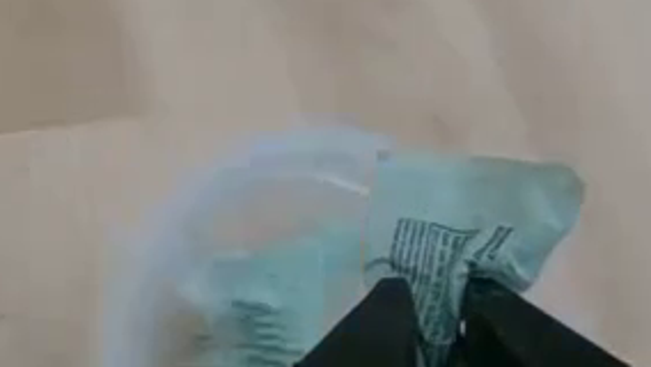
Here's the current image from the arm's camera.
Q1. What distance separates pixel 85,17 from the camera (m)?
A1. Around 0.213 m.

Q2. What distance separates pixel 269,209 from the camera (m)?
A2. Around 0.220 m.

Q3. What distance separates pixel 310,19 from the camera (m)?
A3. Around 0.251 m.

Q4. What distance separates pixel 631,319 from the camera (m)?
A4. Around 0.278 m.

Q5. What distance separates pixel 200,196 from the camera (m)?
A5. Around 0.211 m.

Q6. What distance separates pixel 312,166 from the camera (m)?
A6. Around 0.232 m.

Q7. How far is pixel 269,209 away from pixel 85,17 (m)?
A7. Just about 0.075 m.

